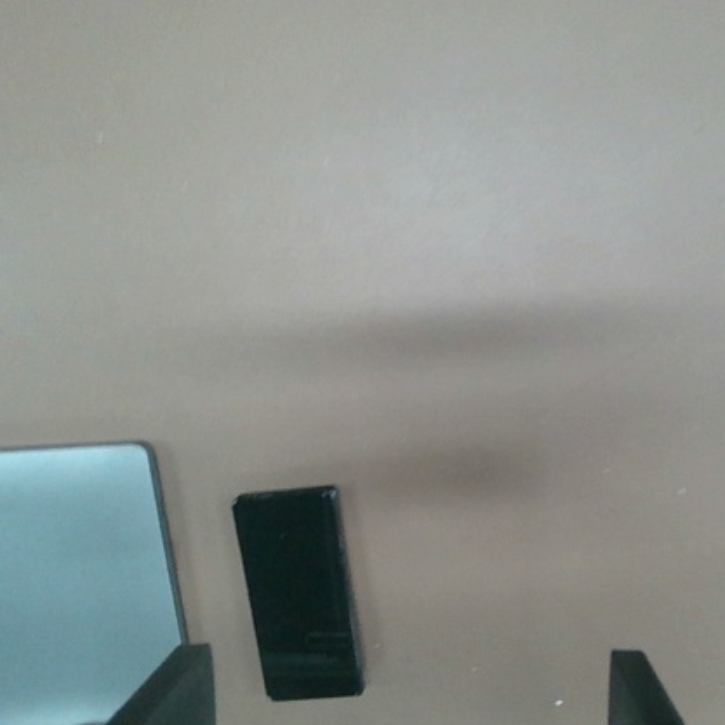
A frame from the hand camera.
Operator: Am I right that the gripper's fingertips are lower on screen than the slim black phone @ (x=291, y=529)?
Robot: Yes
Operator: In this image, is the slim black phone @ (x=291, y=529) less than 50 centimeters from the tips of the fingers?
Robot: Yes
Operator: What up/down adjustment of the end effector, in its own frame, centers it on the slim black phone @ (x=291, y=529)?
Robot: Down by 5.0 centimeters
